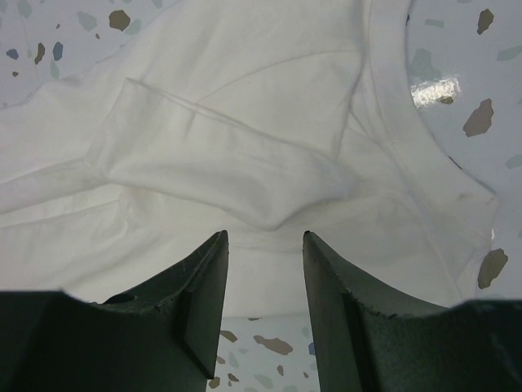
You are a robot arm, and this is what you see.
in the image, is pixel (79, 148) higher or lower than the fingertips higher
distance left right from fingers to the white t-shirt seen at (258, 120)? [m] left by 0.005
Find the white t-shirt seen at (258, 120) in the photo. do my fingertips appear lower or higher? lower
